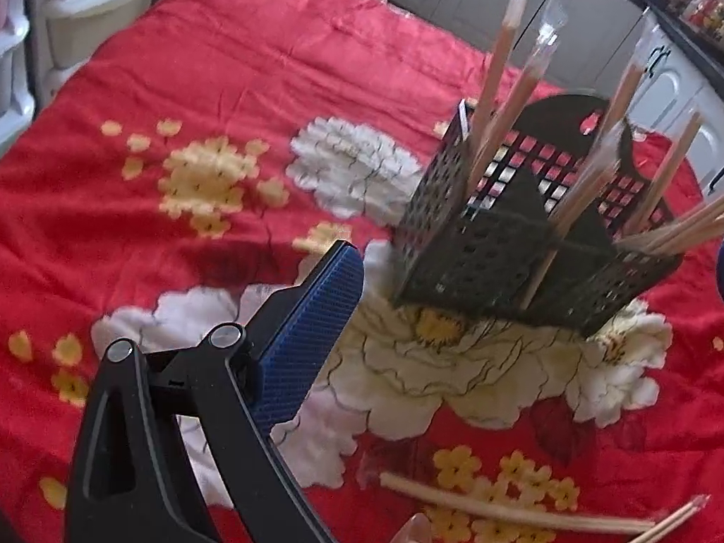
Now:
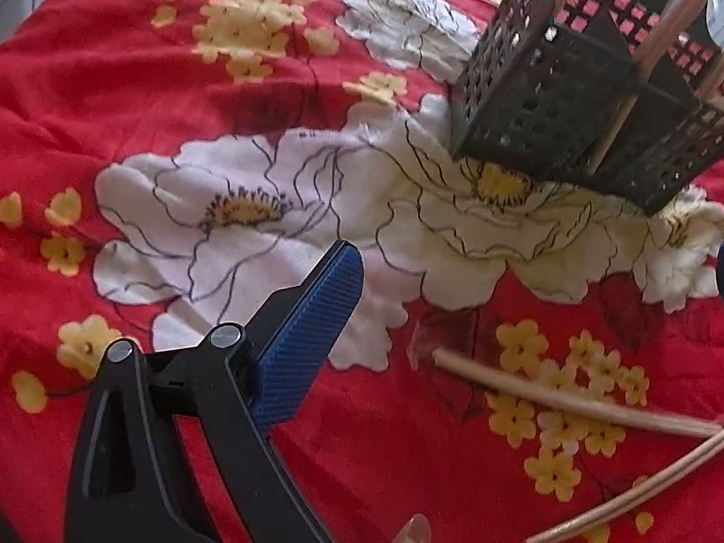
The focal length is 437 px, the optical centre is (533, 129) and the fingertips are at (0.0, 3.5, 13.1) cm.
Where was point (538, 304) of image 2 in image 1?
[472, 431]
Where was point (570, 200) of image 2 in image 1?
[502, 337]
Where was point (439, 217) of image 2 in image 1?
[382, 361]
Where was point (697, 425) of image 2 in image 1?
[629, 523]
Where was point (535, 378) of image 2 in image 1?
[469, 493]
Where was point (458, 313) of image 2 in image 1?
[400, 442]
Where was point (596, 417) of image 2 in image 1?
[527, 523]
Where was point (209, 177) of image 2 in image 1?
[185, 332]
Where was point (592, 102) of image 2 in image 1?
[514, 258]
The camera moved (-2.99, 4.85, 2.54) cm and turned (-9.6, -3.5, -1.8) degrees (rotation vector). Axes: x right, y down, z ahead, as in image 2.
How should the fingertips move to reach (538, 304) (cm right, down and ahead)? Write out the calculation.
In image 1: (472, 431)
Lens distortion: too large to triangulate
Depth by eye ~ 21.3 cm
Right of the camera ~ 0.3 cm
Down from the camera ~ 9.1 cm
Offset = (right, down, depth) - fingertips = (0.3, 9.1, 21.3) - (0.0, 3.5, 13.1) = (0.3, 5.6, 8.2) cm
Between the fingers? no
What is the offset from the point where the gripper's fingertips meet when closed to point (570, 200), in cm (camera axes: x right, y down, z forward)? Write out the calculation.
In image 1: (502, 337)
Lens distortion: too large to triangulate
Depth by eye ~ 26.4 cm
Right of the camera = (x - centre x) * depth / focal length = (570 - 533) * 26.4 / 437 = 2.2 cm
Down from the camera = (y - centre y) * depth / focal length = (200 - 129) * 26.4 / 437 = 4.3 cm
Offset = (right, down, depth) - fingertips = (2.2, 4.3, 26.4) - (0.0, 3.5, 13.1) = (2.2, 0.8, 13.3) cm
Between the fingers? no
